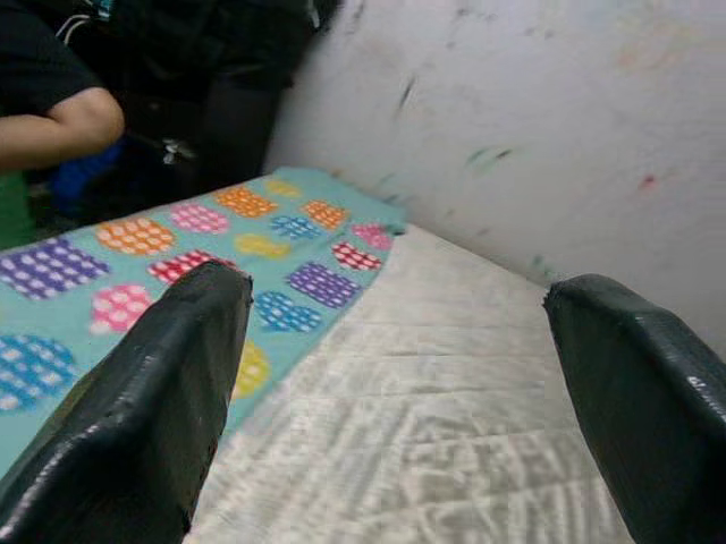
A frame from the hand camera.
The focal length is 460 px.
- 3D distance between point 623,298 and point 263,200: 1126 mm.
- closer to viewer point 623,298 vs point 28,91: Point 623,298.
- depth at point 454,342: 896 mm.
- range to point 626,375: 73 mm.
